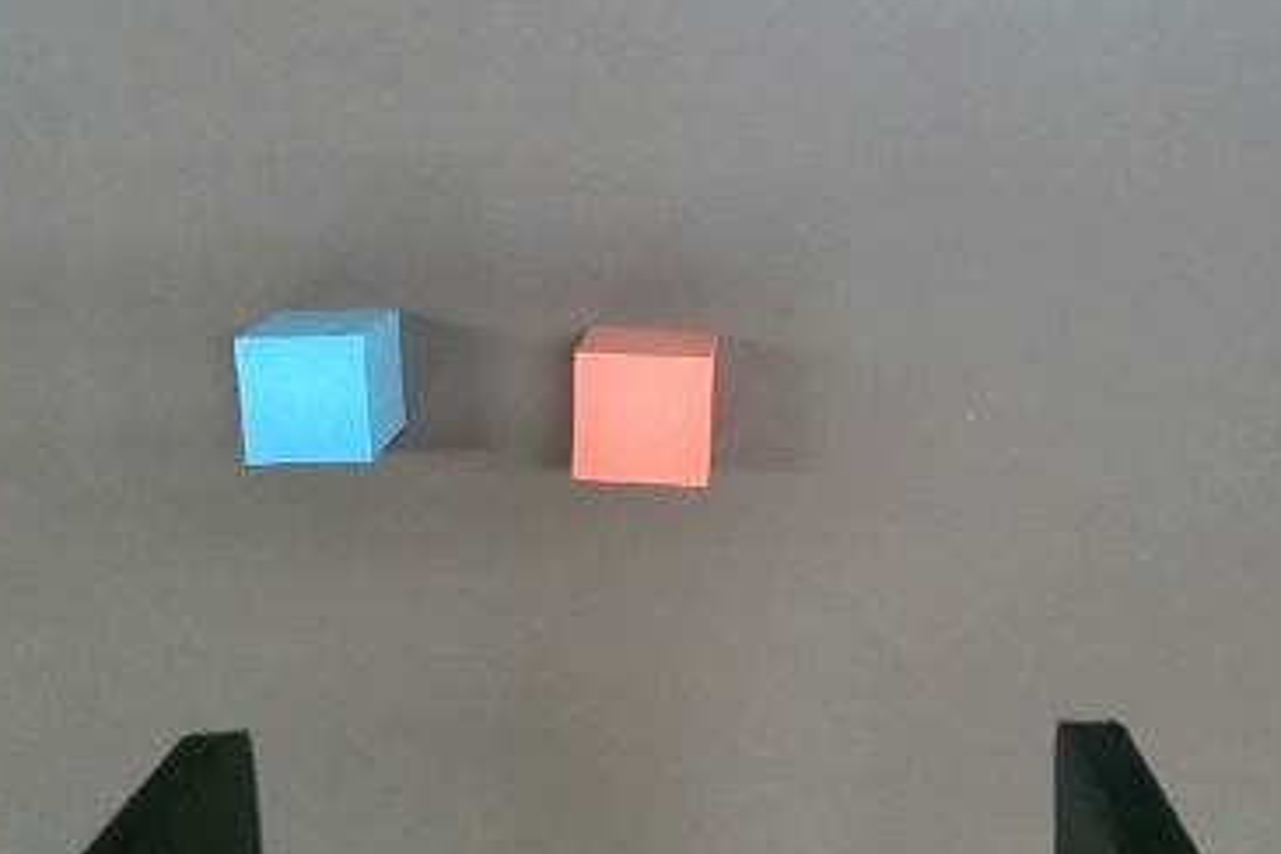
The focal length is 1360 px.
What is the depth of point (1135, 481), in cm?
67.1
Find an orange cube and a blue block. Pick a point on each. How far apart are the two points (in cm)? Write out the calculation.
Orange cube: pixel (642, 376), depth ~ 60.4 cm
Blue block: pixel (323, 372), depth ~ 60.1 cm
Gap in the image plane ~ 14.1 cm
Depth gap = 60.4 - 60.1 = 0.3 cm
Straight-line distance = sqrt(gap in the image plane**2 + depth gap**2) = sqrt(14.1**2 + 0.3**2) = 14.1 cm
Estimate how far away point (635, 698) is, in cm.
69.2
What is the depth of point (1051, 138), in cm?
64.4
